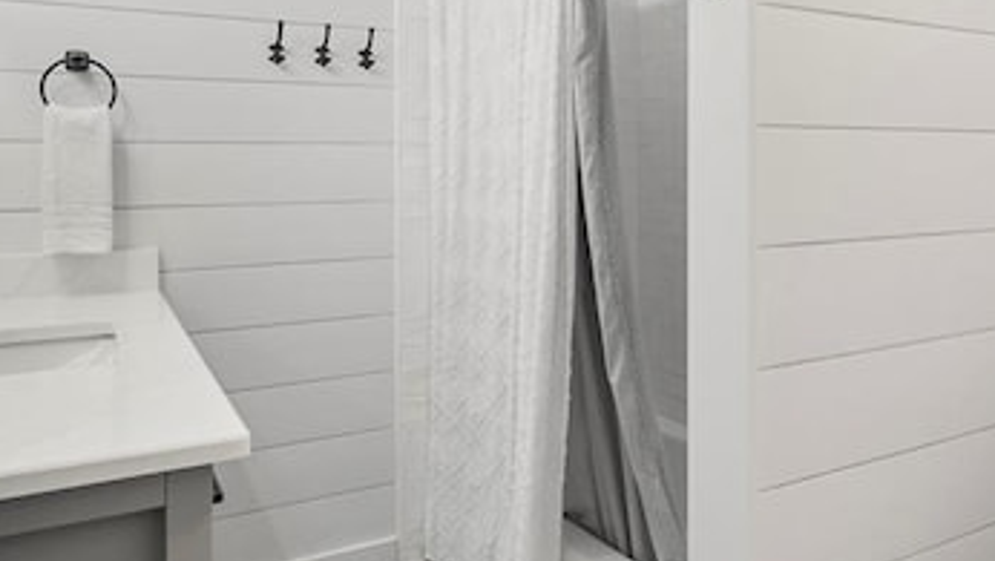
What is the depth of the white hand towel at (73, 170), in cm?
199.6
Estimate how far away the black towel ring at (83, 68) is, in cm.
205.3
